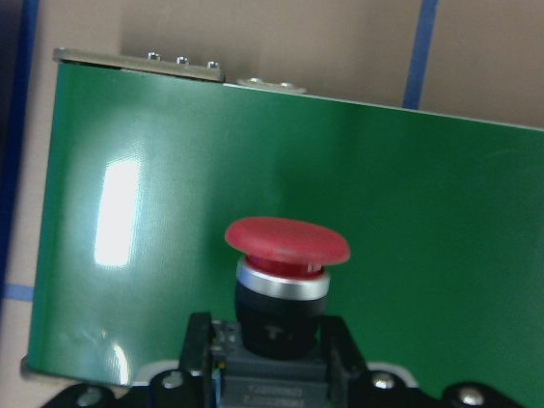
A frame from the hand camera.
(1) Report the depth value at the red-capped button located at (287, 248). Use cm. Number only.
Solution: 14.1
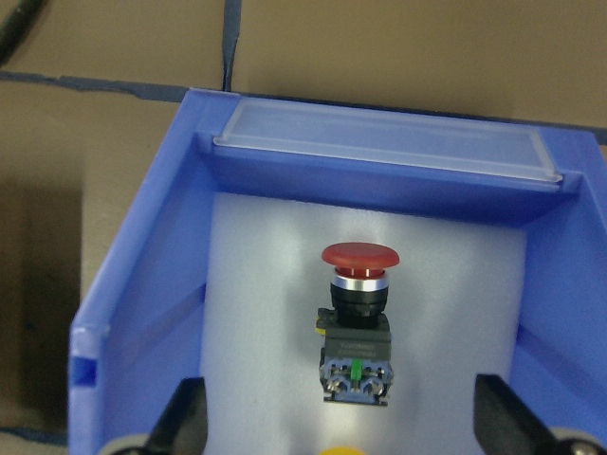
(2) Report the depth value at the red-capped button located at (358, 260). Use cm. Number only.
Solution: 21.0
